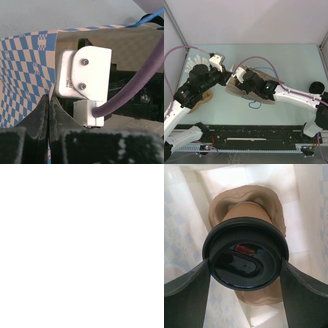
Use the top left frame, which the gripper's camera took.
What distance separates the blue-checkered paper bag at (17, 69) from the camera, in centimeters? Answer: About 17.5 centimeters
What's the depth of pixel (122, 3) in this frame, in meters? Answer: About 0.738 meters
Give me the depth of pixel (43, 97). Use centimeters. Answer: About 13.1 centimeters
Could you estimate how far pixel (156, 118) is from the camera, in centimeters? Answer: About 19.6 centimeters
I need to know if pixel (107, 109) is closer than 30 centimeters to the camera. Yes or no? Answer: Yes
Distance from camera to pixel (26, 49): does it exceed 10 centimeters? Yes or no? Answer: Yes
